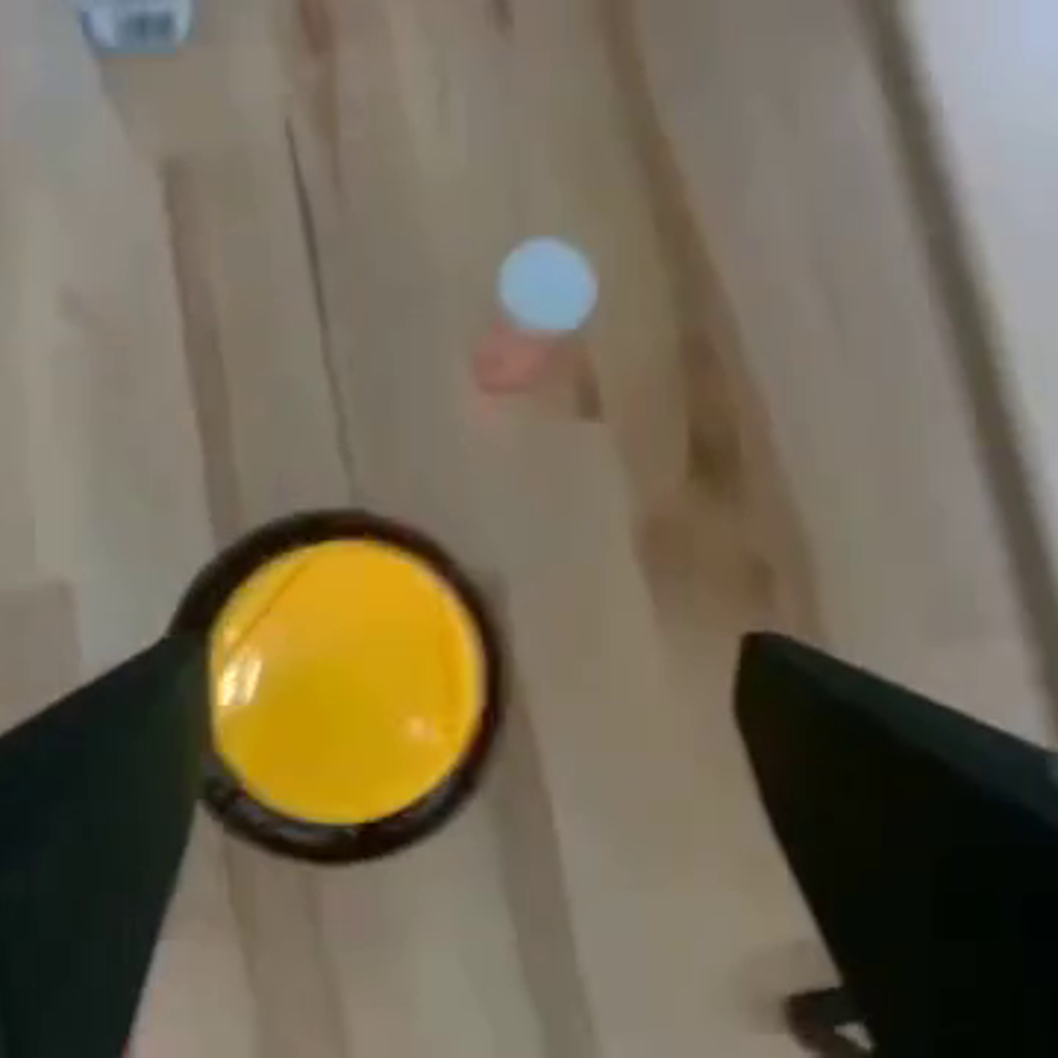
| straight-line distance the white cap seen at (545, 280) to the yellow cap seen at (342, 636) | 14 centimetres |
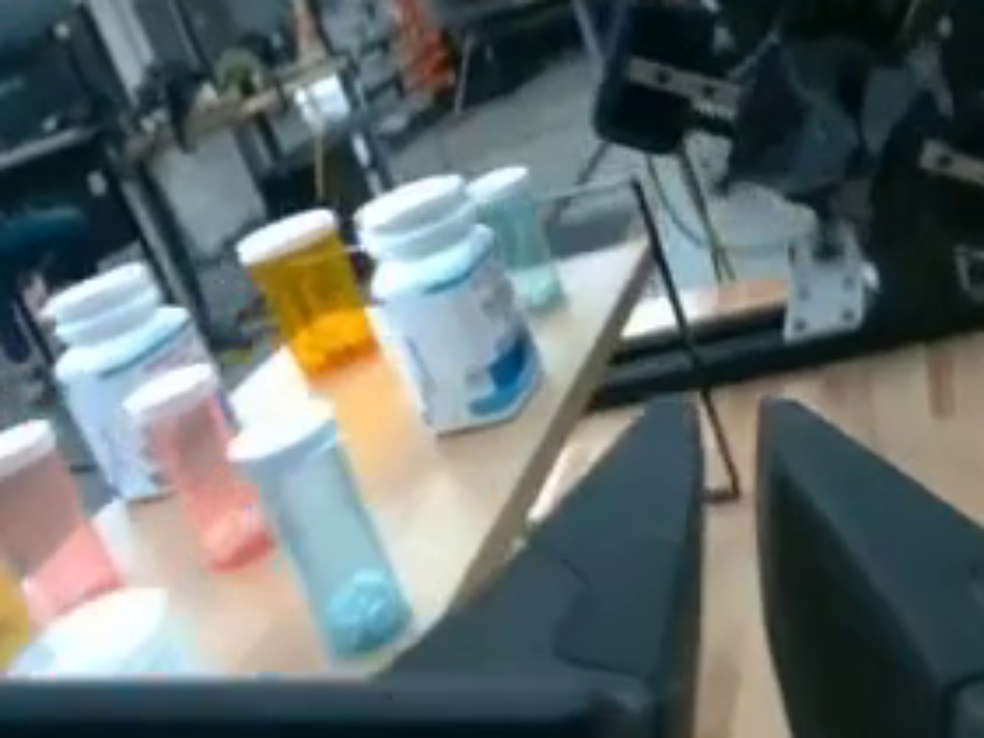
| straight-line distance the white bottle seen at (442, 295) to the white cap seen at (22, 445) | 14 centimetres |
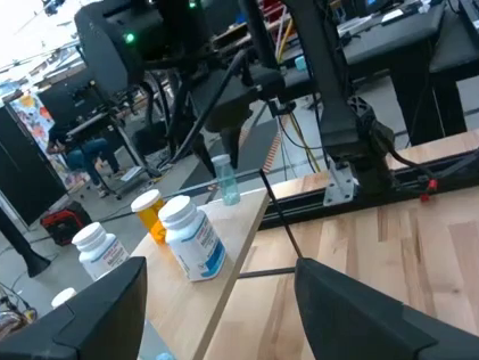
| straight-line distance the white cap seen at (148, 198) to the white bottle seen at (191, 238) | 16 centimetres |
